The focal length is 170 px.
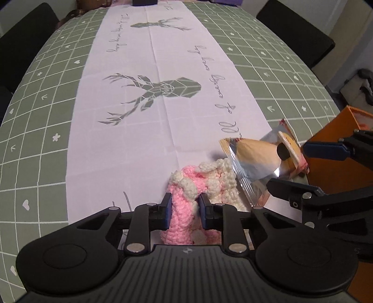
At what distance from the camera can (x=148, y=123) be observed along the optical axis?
0.718ft

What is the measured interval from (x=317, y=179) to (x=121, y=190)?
10.27 inches

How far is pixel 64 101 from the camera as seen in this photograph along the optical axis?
0.218 m

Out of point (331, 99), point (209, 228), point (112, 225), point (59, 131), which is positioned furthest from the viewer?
point (331, 99)

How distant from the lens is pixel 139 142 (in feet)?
0.677

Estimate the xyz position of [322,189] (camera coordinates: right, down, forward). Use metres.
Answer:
(0.191, 0.047, 0.189)

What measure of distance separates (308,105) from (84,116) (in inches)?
16.36

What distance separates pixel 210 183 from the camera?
0.159 metres

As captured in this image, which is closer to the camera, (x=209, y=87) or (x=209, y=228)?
(x=209, y=228)

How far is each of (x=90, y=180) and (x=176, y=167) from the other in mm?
102

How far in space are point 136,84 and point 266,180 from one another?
0.746 feet

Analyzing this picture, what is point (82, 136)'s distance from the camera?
198 mm

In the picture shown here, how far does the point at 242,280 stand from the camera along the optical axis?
0.043m

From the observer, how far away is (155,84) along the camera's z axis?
0.828 ft

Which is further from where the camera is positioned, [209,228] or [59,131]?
[59,131]

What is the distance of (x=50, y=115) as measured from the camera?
0.204m

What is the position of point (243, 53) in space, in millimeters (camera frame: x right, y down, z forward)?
(130, -236, 339)

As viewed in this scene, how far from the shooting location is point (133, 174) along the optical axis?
0.618 feet

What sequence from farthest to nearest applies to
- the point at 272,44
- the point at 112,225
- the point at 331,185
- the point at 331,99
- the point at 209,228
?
the point at 272,44
the point at 331,99
the point at 331,185
the point at 209,228
the point at 112,225

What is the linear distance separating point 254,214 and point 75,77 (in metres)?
0.336

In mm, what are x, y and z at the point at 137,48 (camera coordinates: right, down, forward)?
(-102, -216, 294)

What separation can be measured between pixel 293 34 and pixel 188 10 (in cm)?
39.0

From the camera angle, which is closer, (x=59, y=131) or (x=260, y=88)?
(x=59, y=131)
